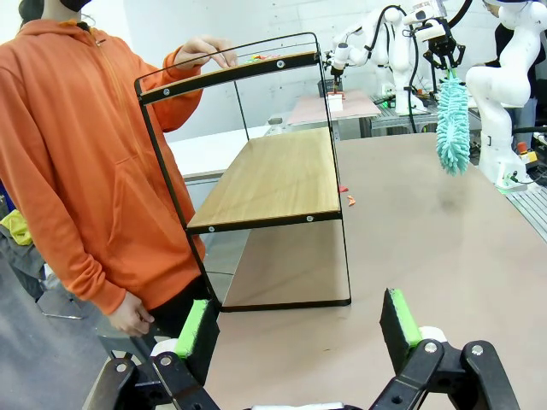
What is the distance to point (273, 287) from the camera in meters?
0.498

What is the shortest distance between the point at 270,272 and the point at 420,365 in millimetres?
463

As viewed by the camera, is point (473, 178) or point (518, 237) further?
point (473, 178)

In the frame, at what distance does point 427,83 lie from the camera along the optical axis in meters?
2.467

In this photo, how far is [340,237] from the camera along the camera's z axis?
586 mm

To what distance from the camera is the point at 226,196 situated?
1.495 ft

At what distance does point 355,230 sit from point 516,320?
35.2 centimetres

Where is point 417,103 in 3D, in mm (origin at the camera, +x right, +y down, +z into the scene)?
(961, -709, 1837)

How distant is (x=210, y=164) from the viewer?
119.3 cm

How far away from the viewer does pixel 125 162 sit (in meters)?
0.508

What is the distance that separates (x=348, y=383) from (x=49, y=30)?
2.367ft

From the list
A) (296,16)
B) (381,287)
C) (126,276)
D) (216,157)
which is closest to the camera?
(381,287)

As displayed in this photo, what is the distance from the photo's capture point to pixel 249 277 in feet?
1.750

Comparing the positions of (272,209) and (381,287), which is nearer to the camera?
(272,209)

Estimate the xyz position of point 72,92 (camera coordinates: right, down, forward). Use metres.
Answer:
(-0.339, -0.197, 0.418)

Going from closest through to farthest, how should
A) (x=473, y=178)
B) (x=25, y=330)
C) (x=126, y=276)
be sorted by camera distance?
(x=126, y=276), (x=473, y=178), (x=25, y=330)

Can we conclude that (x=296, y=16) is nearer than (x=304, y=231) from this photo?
No

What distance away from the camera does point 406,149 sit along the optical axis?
92.4 cm

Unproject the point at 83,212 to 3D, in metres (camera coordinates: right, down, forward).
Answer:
(-0.331, 0.004, 0.468)

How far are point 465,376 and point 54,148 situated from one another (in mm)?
555

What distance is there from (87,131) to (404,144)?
919 mm

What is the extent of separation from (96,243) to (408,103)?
6.172 ft

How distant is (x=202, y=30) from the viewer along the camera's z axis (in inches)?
104.22
